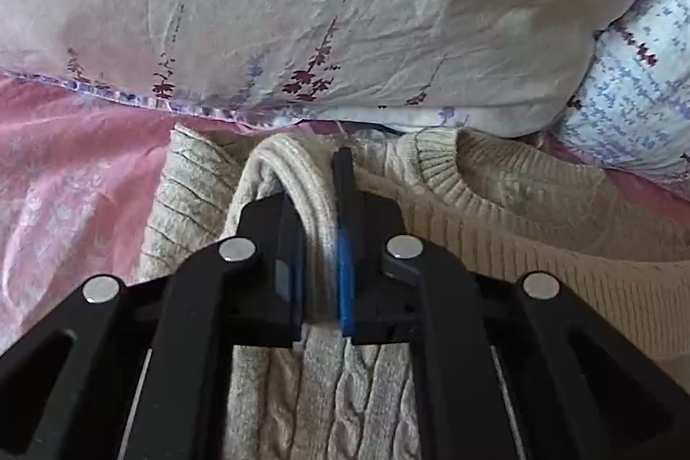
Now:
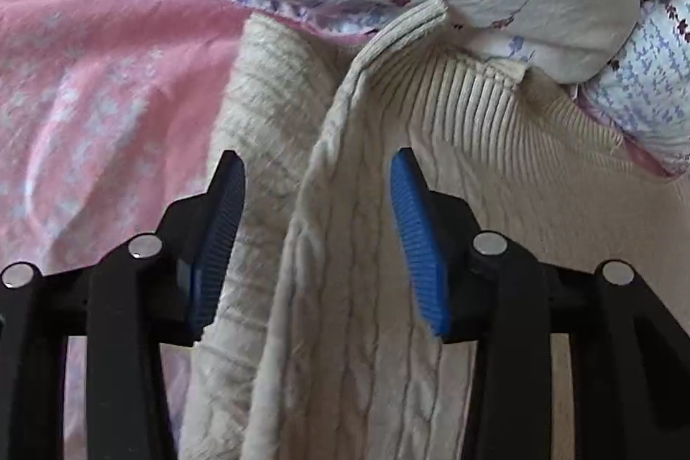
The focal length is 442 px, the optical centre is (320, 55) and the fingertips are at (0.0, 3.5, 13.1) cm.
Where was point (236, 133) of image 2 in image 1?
[158, 231]
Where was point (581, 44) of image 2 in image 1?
[518, 99]
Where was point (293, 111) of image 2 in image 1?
[208, 208]
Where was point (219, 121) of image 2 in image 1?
[149, 220]
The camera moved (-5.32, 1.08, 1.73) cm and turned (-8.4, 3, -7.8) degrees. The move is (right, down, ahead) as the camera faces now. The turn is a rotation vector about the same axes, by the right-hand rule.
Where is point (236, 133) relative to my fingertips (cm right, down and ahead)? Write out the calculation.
In image 1: (158, 231)
Lens distortion: too large to triangulate
Depth by eye ≈ 15.1 cm
Right of the camera = (x − centre x) × depth / focal length = (236 − 320) × 15.1 / 442 = -2.9 cm
Down from the camera = (y − centre y) × depth / focal length = (133 − 55) × 15.1 / 442 = 2.7 cm
Offset = (right, down, depth) − fingertips = (-2.9, 2.7, 15.1) − (0.0, 3.5, 13.1) = (-2.9, -0.8, 2.0) cm
Between the fingers? no
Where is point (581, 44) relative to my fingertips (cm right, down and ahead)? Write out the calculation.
In image 1: (518, 99)
Lens distortion: too large to triangulate
Depth by eye ≈ 22.4 cm
Right of the camera ≈ 15.1 cm
Down from the camera ≈ -0.6 cm
Offset = (right, down, depth) − fingertips = (15.1, -0.6, 22.4) − (0.0, 3.5, 13.1) = (15.1, -4.1, 9.3) cm
Between the fingers? no
